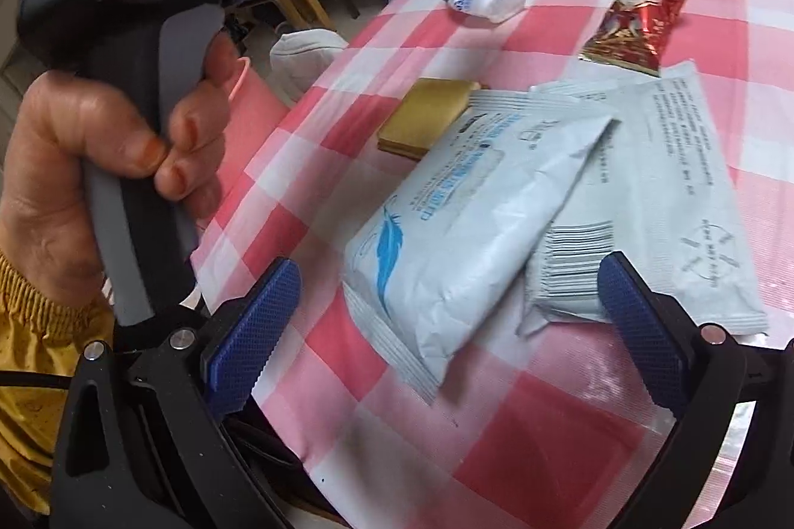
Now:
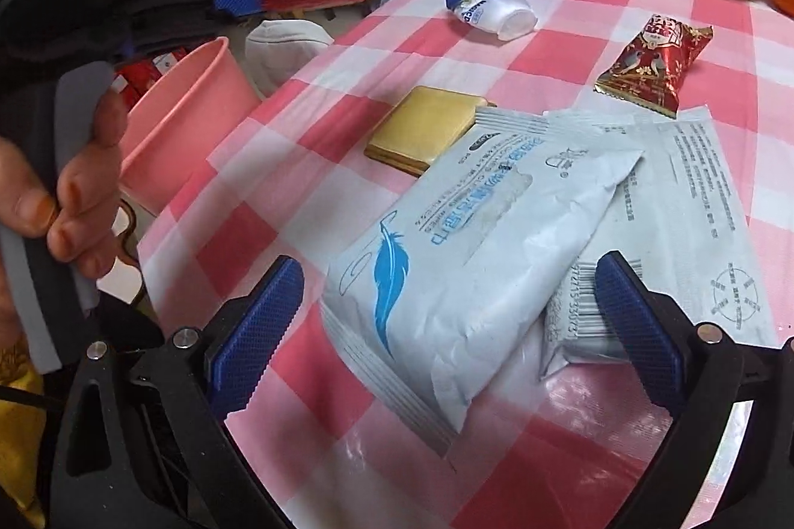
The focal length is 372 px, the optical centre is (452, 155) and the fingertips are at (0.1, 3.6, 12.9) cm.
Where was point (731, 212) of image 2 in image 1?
[708, 167]
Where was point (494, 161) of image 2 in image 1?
[477, 141]
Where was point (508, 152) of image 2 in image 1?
[489, 131]
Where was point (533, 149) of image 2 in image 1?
[511, 125]
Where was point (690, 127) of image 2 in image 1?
[671, 84]
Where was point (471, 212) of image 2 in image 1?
[452, 189]
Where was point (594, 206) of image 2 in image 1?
[561, 173]
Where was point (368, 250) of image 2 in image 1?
[374, 231]
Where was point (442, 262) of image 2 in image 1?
[427, 235]
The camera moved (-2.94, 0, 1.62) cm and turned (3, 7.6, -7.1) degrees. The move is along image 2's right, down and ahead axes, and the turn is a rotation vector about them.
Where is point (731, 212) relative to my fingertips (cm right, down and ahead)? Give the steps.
Match in image 1: (708, 167)
Lens distortion: too large to triangulate
Estimated depth ≈ 11.8 cm
Right of the camera ≈ 11.3 cm
Down from the camera ≈ 2.3 cm
Offset = (right, down, depth) - fingertips = (11.3, 2.3, 11.8) - (0.1, 3.6, 12.9) = (11.2, -1.3, -1.1) cm
Between the fingers? no
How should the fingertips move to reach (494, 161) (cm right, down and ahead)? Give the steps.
Match in image 1: (477, 141)
Lens distortion: small
Corrected for the turn = (477, 141) rotated by (-3, -7.6, 7.1) degrees = (428, 161)
Disparity in x = 428 - 494 = -66 px
Pixels from centre = 428 - 452 = -24 px
Depth = (focal length × move right - pixels from centre × move ahead) / disparity = (372 × (-2.94) - (-24) × 1.62) / (-66) = (-1093.68 - (-38.88)) / (-66) = -1054.8 / (-66) = 16.0 cm
Right of the camera = (x - centre x) × depth / focal length = (494 - 452) × 16.0 / 372 = 1.8 cm
Down from the camera = (y - centre y) × depth / focal length = (161 - 155) × 16.0 / 372 = 0.3 cm
Offset = (right, down, depth) - fingertips = (1.8, 0.3, 16.0) - (0.1, 3.6, 12.9) = (1.7, -3.3, 3.1) cm
Between the fingers? no
